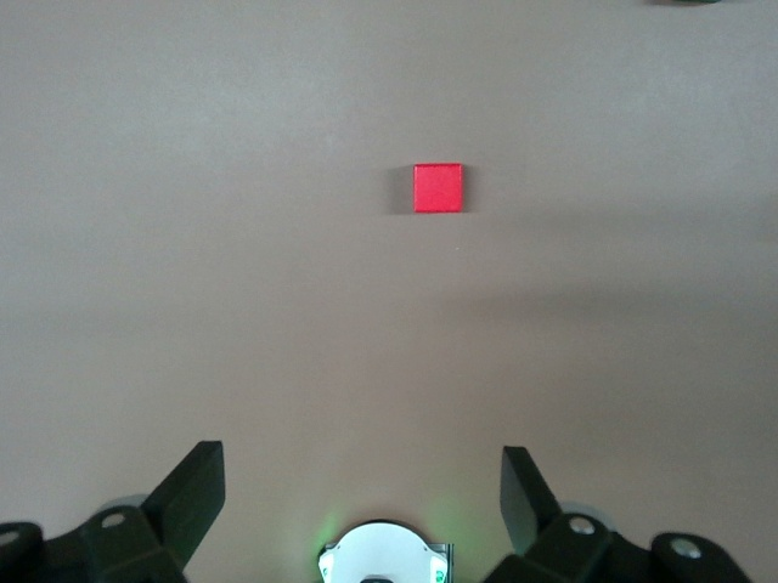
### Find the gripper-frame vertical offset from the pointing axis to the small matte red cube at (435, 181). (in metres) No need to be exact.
The gripper should go 0.15 m up.

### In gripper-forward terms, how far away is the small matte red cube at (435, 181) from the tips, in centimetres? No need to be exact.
34 cm forward.

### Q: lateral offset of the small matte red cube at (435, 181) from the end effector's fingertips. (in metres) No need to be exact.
Around 0.05 m to the right.

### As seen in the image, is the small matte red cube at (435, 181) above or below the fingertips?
The small matte red cube at (435, 181) appears above the fingertips in the image.

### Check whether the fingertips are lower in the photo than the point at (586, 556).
No.

